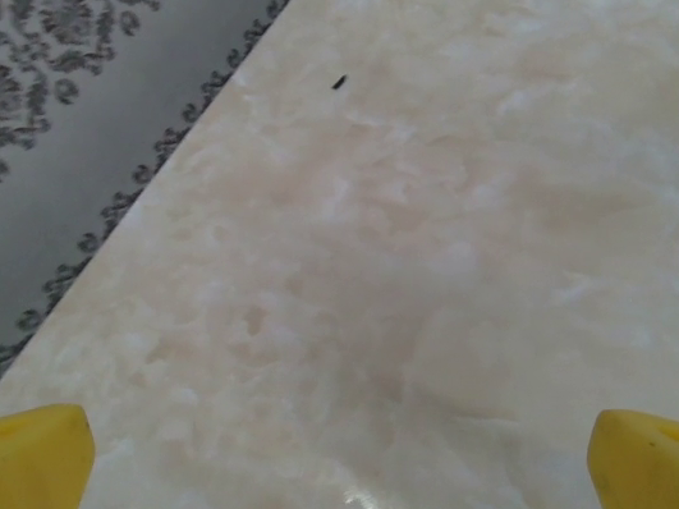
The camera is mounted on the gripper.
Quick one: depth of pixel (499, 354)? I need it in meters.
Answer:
Around 0.199 meters.
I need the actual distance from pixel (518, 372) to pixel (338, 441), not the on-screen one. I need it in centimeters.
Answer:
Around 7.5 centimeters.
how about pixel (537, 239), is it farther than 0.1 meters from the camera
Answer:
Yes.
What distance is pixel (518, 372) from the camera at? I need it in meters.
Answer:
Around 0.194 meters.
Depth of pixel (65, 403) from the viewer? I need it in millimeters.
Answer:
Around 237 millimeters.
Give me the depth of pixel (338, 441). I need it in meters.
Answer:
Around 0.198 meters.
